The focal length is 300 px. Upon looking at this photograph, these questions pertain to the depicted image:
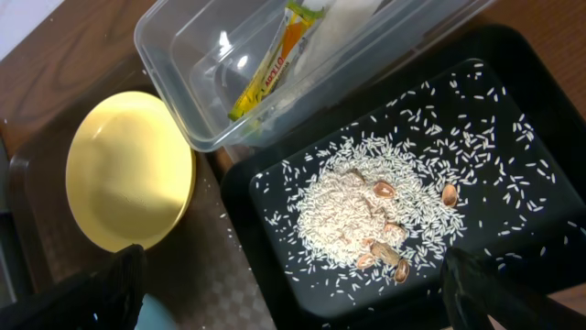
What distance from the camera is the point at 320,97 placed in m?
0.250

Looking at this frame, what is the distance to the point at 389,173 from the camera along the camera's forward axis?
0.265 metres

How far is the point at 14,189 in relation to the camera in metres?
0.411

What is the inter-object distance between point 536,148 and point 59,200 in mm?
529

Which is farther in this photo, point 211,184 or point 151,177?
point 151,177

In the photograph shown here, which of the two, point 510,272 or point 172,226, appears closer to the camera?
point 510,272

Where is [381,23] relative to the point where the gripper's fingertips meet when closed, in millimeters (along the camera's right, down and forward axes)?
(60, -126, 98)

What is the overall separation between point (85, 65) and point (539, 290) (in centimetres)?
54.4

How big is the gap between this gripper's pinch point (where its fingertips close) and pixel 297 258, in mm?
202

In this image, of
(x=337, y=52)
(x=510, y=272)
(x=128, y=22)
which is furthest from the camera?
(x=128, y=22)

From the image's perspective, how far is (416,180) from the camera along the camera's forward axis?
0.257 m

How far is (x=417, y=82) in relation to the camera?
0.862ft

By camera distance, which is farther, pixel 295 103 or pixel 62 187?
pixel 62 187

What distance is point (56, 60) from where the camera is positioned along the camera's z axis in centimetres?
41.3

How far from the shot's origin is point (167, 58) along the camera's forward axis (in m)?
0.255

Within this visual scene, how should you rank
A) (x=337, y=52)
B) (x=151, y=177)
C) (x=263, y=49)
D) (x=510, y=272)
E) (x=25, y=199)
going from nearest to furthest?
(x=337, y=52) < (x=510, y=272) < (x=263, y=49) < (x=151, y=177) < (x=25, y=199)

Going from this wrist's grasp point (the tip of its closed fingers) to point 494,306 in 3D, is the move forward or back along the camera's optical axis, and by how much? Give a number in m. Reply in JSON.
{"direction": "back", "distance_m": 0.024}

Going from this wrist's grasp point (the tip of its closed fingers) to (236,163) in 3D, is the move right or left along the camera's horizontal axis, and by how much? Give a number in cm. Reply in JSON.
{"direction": "left", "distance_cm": 5.3}

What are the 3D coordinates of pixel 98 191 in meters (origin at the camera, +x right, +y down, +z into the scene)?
(-0.240, 0.034, 0.368)

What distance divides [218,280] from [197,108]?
180 millimetres

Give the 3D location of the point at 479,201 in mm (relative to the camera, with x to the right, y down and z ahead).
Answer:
(155, 31, 242)

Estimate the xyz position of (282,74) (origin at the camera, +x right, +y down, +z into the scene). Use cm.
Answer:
(-0.7, -8.0, 26.6)

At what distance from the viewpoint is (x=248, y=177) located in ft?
1.004

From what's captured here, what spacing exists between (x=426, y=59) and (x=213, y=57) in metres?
0.206

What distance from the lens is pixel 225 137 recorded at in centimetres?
21.1

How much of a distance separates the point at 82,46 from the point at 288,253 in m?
0.388

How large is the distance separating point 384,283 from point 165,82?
0.820ft
